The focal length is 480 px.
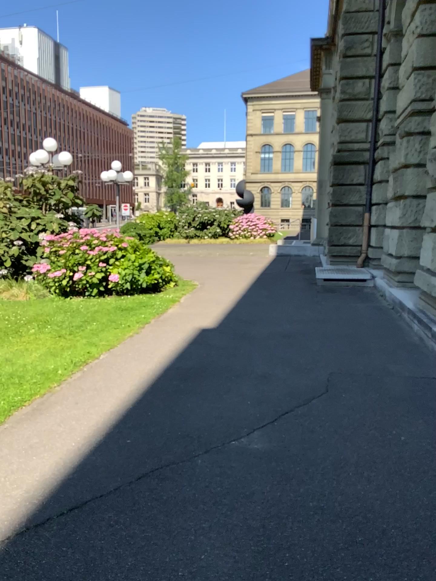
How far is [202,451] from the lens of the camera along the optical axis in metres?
3.05

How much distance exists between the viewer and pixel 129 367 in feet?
15.1

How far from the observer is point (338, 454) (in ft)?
9.88

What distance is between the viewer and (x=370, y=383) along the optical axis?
13.8ft

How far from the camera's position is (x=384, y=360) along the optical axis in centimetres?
480

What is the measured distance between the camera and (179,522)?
2.37 meters

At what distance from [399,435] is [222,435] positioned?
1.21m

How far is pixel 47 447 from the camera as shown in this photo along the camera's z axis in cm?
309

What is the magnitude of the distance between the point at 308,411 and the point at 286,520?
135 cm

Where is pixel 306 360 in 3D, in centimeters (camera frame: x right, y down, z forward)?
(91, 78, 483)

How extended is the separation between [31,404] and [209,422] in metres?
1.43

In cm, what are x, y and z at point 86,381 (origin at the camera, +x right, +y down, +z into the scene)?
(-116, 86, 422)

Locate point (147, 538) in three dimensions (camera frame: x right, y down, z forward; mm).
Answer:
(-329, 1203, 2258)

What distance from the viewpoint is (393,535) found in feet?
7.37

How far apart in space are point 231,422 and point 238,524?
1139 millimetres

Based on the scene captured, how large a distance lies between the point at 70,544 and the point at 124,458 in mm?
773

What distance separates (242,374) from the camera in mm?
4465
